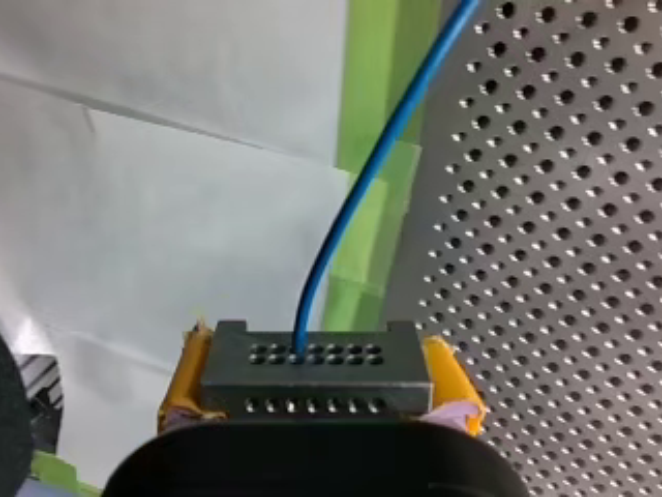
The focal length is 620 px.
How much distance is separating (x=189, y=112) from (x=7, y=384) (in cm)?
35.8

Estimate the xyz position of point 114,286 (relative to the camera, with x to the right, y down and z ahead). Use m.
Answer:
(-0.185, 0.033, 0.526)

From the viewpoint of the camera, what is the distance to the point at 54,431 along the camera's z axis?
2.199ft

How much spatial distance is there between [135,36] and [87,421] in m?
0.419

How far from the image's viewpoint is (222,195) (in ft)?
1.443

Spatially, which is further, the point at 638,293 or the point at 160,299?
the point at 160,299

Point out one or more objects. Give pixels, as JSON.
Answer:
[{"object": "grey connector block", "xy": [317, 369]}, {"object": "blue cable", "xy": [356, 193]}]

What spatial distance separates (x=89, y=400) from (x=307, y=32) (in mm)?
448

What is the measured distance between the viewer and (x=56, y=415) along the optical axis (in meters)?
0.663

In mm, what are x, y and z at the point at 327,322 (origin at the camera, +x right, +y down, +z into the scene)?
(-2, 55, 464)

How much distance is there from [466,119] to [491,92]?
19 millimetres

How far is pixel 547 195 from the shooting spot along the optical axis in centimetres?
37.3

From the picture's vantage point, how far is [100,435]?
64.3 centimetres

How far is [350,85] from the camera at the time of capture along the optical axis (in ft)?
1.225

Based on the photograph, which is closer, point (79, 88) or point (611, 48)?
point (611, 48)

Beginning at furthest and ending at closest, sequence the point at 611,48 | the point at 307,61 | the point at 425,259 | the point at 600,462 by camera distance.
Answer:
the point at 600,462 → the point at 425,259 → the point at 307,61 → the point at 611,48

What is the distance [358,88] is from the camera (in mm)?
372

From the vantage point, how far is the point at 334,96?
0.380m
